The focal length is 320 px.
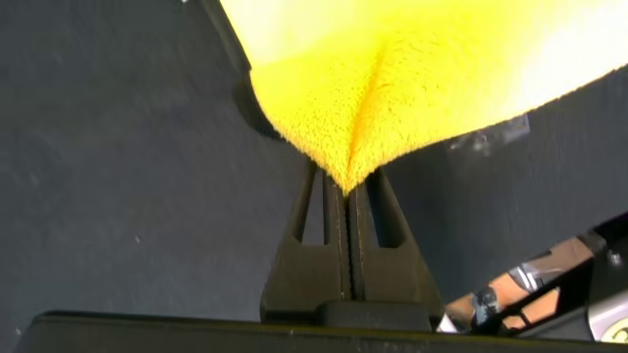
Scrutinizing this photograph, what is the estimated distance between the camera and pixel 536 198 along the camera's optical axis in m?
0.247

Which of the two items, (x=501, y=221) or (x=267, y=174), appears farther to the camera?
(x=501, y=221)

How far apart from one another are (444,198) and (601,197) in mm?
140

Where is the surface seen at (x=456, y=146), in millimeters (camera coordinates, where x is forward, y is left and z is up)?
(218, -103, 20)

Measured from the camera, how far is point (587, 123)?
22.5 cm

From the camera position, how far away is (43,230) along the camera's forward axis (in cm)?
20.5

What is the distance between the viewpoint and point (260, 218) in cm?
22.2

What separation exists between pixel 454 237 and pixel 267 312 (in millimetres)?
215

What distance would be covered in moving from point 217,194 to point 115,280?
0.340ft

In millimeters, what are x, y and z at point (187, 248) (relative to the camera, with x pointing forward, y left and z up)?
(224, 85, -52)

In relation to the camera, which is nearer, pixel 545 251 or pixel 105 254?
pixel 105 254

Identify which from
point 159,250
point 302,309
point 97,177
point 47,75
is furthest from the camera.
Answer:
point 159,250

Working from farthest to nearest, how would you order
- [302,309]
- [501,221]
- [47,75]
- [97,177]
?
[501,221] → [97,177] → [47,75] → [302,309]

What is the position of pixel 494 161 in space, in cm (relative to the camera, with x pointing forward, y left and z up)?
(22.7, -13.4, 1.0)

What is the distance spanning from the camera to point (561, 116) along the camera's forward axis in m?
0.220

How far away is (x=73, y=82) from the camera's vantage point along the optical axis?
0.560ft

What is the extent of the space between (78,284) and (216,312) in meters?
0.101

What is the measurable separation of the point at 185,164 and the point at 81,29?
0.087m

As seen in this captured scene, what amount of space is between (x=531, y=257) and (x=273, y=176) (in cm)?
24.1

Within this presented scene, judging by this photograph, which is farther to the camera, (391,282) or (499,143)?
(499,143)

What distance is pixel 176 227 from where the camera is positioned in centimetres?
21.7

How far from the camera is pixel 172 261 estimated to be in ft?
0.745

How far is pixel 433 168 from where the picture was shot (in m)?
0.223
